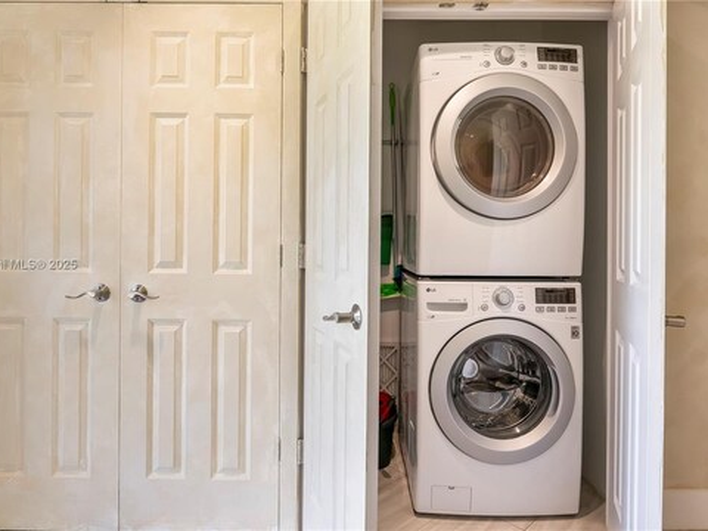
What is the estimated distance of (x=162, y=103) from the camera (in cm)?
174

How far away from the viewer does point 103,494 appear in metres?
1.73

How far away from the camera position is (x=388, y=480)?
6.68 feet

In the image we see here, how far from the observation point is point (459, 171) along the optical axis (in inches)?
66.2

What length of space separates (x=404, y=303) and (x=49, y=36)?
6.11 ft

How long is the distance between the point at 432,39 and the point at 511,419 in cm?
209

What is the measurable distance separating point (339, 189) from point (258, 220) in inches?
20.1

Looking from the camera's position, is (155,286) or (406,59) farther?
(406,59)

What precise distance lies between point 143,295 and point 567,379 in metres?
1.67

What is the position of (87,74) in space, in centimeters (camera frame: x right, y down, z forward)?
(-106, -76, 174)

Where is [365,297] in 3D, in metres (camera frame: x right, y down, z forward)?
(0.03, 0.08, 1.15)

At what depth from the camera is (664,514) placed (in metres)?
1.66

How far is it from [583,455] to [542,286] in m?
0.94

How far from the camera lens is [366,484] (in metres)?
1.14

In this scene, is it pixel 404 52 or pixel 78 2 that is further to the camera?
pixel 404 52

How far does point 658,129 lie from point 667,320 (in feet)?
1.81

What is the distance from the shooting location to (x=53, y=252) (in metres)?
1.74

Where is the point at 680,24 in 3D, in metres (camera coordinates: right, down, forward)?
(1.25, -0.93, 1.65)

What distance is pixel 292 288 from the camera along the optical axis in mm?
1745

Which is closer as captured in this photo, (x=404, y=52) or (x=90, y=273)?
(x=90, y=273)

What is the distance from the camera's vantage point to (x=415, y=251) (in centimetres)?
182
